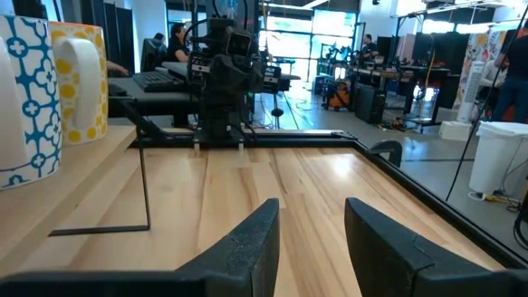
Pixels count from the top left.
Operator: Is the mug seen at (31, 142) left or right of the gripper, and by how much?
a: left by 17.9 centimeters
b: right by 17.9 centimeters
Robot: a: left by 17.9 centimeters
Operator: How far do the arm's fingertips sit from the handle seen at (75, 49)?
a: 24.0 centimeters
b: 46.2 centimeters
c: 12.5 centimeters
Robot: a: 24.0 centimeters
